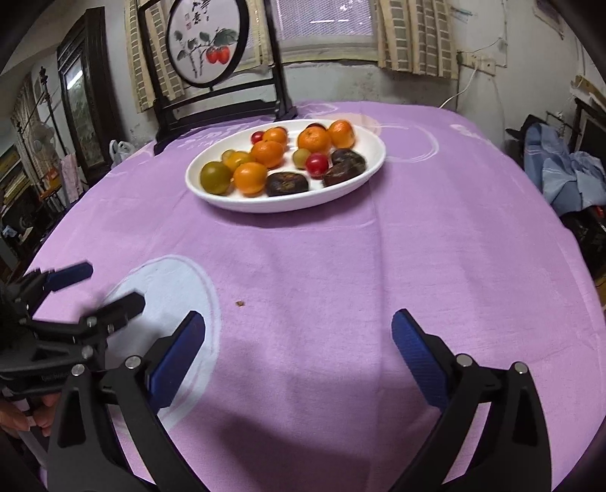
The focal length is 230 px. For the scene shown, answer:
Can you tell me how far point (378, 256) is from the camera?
175mm

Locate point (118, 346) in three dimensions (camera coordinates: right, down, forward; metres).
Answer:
(-0.153, 0.084, 0.138)

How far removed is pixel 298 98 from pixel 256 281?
107.0 cm

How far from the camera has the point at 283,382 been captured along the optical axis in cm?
12.0

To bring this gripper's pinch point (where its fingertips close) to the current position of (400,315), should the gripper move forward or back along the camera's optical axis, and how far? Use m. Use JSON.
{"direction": "back", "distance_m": 0.028}

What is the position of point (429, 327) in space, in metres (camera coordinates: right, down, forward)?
(0.082, 0.051, 0.126)

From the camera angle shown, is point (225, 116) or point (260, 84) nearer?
point (260, 84)

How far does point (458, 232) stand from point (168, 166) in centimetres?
46.5

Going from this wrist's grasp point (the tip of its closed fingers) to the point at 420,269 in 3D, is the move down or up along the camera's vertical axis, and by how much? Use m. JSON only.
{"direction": "up", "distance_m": 0.020}

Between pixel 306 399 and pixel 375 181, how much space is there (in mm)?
224

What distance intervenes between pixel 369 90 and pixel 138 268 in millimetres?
1098

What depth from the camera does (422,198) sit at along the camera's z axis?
0.215 metres

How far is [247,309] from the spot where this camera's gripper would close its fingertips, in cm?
4.9

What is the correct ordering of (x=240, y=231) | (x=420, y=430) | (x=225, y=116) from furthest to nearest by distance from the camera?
(x=225, y=116)
(x=240, y=231)
(x=420, y=430)

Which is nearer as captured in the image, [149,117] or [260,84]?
[260,84]

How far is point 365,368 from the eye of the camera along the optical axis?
119mm

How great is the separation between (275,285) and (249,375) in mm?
69

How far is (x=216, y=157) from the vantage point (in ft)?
1.050

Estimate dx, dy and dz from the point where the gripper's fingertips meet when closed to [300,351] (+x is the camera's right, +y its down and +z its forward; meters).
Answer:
(-0.001, 0.027, 0.004)

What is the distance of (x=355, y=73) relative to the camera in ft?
2.645

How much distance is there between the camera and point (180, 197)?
0.280 meters

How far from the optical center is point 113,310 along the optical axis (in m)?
0.105

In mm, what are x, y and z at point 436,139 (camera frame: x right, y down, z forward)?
(224, -178, 306)

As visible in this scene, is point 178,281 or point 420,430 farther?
point 178,281

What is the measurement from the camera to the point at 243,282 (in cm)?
17.6

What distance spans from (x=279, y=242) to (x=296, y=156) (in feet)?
0.406

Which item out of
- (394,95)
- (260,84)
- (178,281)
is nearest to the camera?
(178,281)
